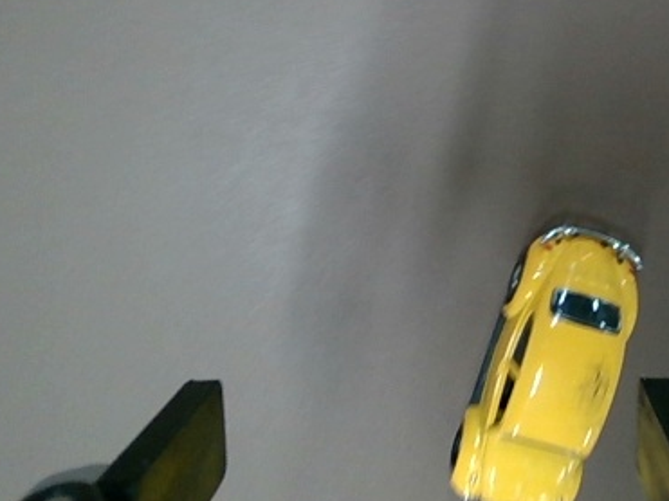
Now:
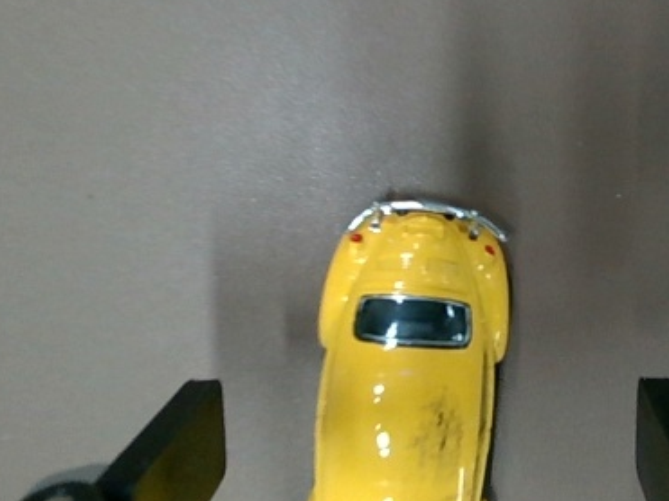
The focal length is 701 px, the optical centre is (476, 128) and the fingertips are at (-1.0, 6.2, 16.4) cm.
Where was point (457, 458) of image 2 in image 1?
[601, 403]
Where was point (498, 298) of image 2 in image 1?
[633, 304]
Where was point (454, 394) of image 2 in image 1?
[608, 363]
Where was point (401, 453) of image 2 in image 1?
[569, 391]
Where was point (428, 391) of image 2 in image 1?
[592, 357]
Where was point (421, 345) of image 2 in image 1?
[588, 326]
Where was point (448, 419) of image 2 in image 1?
[602, 377]
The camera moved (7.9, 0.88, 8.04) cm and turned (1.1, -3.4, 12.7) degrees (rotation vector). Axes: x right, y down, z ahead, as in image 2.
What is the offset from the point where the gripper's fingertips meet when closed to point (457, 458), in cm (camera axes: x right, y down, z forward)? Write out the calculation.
In image 1: (601, 403)
Lens distortion: small
Without the rotation = (601, 403) rotated by (-1.1, 3.4, -12.7) degrees = (706, 383)
Shift in x = 706 - 457 = 249 px
Pixels from centre = 706 - 476 = 230 px
Depth = (focal length * move right - pixels from centre * move ahead) / shift = (701 * 7.9 - 230 * 8.04) / 249 = (5537.9 - 1849.2) / 249 = 3688.7 / 249 = 14.8 cm
Right of the camera = (x - centre x) * depth / focal length = (457 - 476) * 14.8 / 701 = -0.4 cm
Down from the camera = (y - centre y) * depth / focal length = (458 - 128) * 14.8 / 701 = 7.0 cm
Offset = (right, down, depth) - fingertips = (-0.4, 7.0, 14.8) - (-1.0, 6.2, 16.4) = (0.6, 0.8, -1.6) cm
Would the fingertips close on that exact spot? yes
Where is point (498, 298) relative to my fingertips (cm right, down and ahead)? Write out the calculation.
In image 1: (633, 304)
Lens distortion: small
Without the rotation = (633, 304) rotated by (-1.1, 3.4, -12.7) degrees = (715, 277)
Shift in x = 715 - 498 = 217 px
Pixels from centre = 715 - 476 = 239 px
Depth = (focal length * move right - pixels from centre * move ahead) / shift = (701 * 7.9 - 239 * 8.04) / 217 = (5537.9 - 1921.56) / 217 = 3616.34 / 217 = 16.7 cm
Right of the camera = (x - centre x) * depth / focal length = (498 - 476) * 16.7 / 701 = 0.5 cm
Down from the camera = (y - centre y) * depth / focal length = (298 - 128) * 16.7 / 701 = 4.0 cm
Offset = (right, down, depth) - fingertips = (0.5, 4.0, 16.7) - (-1.0, 6.2, 16.4) = (1.5, -2.2, 0.3) cm
Would the fingertips close on that exact spot? no
